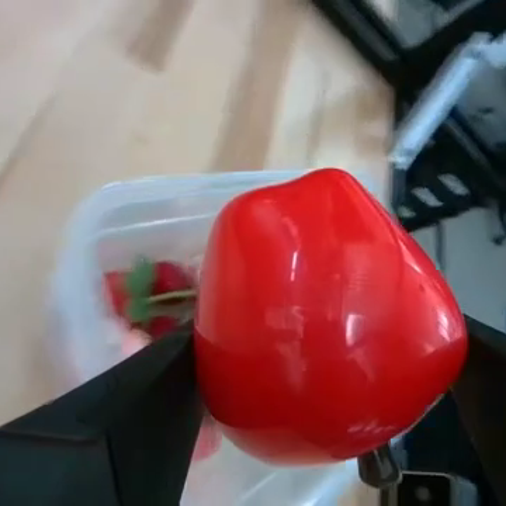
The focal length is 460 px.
How wide is the red tomato-like toy at [329, 325] from the gripper's point of view? Roughly is fine.
about 0.05 m
What's the camera's distance to the red tomato-like toy at [329, 325]? Roughly is fine.
about 0.08 m
